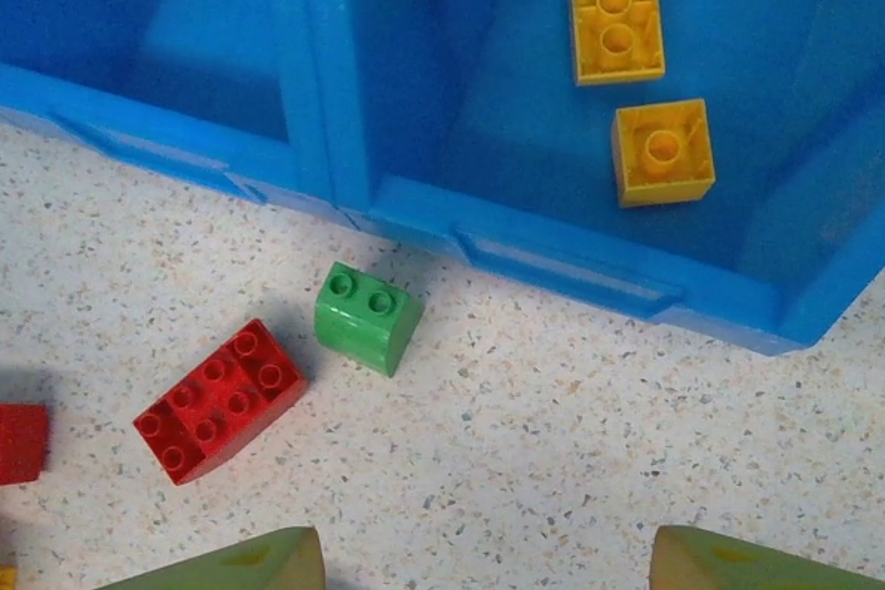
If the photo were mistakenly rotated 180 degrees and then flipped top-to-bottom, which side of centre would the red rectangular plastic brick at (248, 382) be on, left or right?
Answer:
Right
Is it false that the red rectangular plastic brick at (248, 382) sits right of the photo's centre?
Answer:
Yes
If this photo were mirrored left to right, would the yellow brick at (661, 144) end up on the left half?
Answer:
Yes
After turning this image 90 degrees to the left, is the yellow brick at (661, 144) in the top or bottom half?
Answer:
Top
